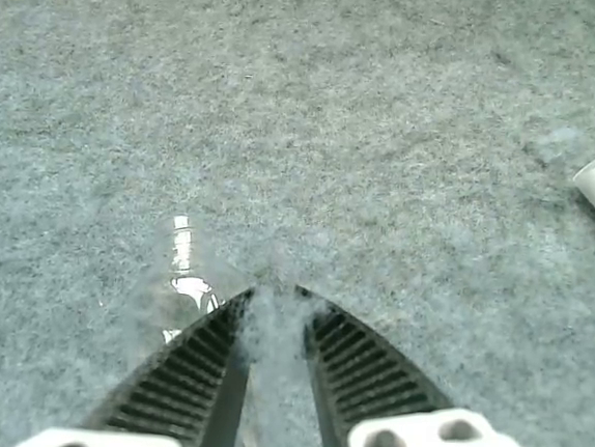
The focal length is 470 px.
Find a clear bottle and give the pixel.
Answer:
[180, 274]

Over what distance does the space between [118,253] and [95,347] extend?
1.45 inches

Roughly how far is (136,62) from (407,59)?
13.1cm

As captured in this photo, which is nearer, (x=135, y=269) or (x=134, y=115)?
(x=135, y=269)

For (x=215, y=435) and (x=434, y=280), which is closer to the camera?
(x=215, y=435)

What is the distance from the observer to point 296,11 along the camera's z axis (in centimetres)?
24.0

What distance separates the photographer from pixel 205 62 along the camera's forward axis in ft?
0.74

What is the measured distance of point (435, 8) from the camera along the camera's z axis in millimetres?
240

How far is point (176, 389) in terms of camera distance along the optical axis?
0.09m

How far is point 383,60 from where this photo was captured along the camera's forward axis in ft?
0.74

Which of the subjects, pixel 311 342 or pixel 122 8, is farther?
pixel 122 8

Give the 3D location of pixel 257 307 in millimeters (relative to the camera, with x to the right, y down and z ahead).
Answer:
(-10, 20, 113)

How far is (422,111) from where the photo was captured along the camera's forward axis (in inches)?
8.34

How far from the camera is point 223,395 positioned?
0.09m

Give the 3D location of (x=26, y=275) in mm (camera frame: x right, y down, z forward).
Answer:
(-105, 20, 181)

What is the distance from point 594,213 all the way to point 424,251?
0.233 feet

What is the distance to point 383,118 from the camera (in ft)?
0.69

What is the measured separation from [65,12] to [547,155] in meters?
0.24
